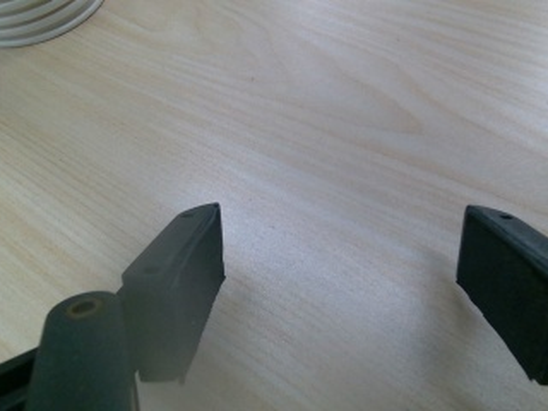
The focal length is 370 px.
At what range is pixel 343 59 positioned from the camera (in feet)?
0.511

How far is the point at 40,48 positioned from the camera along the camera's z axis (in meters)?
0.177

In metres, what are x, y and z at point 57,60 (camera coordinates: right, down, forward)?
(-0.095, -0.064, 0.172)

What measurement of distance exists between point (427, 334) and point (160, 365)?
0.072 m

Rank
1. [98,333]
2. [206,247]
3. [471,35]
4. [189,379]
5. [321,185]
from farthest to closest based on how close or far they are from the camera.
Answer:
1. [471,35]
2. [321,185]
3. [189,379]
4. [206,247]
5. [98,333]

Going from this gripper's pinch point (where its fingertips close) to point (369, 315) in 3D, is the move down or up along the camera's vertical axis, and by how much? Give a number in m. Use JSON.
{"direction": "down", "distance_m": 0.026}

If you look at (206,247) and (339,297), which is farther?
(339,297)

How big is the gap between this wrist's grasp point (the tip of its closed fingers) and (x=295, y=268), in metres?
0.018

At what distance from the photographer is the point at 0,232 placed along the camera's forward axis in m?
0.133

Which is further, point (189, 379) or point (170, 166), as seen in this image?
point (170, 166)

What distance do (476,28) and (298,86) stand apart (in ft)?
0.281

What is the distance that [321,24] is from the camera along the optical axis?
0.167 metres

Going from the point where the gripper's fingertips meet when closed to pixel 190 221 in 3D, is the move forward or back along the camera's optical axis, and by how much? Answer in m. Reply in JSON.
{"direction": "back", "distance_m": 0.025}

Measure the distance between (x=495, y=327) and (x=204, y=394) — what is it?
0.247 ft

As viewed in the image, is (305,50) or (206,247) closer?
(206,247)

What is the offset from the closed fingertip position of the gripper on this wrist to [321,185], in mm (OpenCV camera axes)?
(-3, -13, 17)

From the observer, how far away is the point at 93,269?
4.84 inches

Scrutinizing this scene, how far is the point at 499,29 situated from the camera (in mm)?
155

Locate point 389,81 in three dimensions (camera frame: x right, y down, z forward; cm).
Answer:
(4.7, -5.1, 14.7)

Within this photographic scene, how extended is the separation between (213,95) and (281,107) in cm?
2.9

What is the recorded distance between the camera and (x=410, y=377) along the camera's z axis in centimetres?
9.7

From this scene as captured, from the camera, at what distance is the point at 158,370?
0.226 ft

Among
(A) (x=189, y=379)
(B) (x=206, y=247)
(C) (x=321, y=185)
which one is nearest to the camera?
(B) (x=206, y=247)

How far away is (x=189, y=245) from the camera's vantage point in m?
0.077

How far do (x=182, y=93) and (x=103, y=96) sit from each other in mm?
33

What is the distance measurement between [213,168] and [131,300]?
0.077 metres

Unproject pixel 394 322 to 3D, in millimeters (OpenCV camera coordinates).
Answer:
(35, 34, 104)
